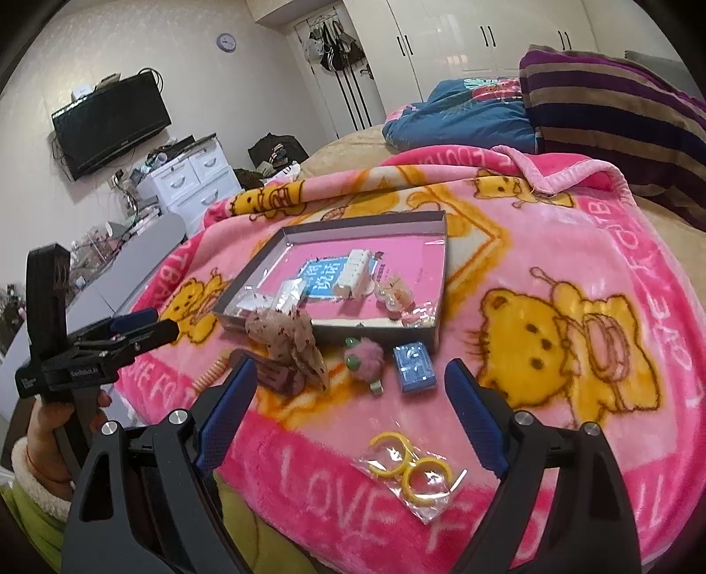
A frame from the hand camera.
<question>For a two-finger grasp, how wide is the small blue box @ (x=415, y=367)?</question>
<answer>3 centimetres</answer>
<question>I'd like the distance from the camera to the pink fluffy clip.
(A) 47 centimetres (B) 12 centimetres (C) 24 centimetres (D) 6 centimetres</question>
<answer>(C) 24 centimetres</answer>
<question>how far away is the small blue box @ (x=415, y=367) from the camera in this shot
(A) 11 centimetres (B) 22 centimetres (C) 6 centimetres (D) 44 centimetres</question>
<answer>(B) 22 centimetres</answer>
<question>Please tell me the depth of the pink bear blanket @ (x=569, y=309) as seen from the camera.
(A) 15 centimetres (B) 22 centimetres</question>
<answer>(B) 22 centimetres</answer>
